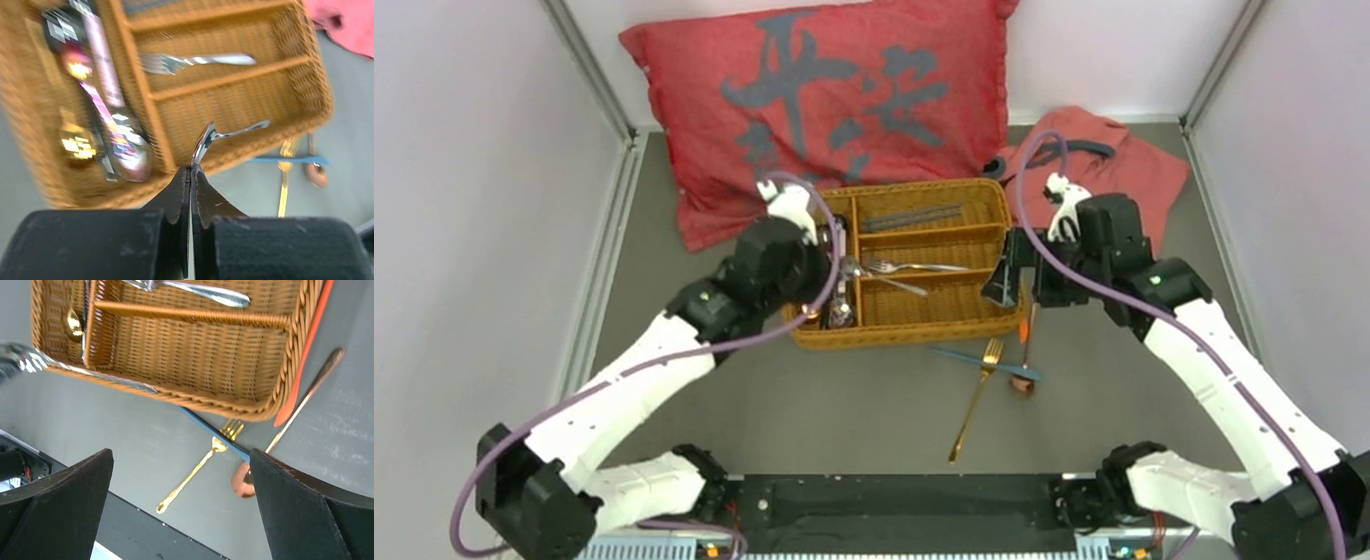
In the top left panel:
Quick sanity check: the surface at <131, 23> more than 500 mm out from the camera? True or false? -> False.
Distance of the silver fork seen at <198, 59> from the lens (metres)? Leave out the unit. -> 0.339
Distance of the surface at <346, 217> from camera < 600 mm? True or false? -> True.
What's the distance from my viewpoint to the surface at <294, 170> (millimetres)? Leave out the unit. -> 395
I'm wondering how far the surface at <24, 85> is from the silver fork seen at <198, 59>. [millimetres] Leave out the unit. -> 218
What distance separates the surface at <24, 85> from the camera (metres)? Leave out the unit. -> 0.232
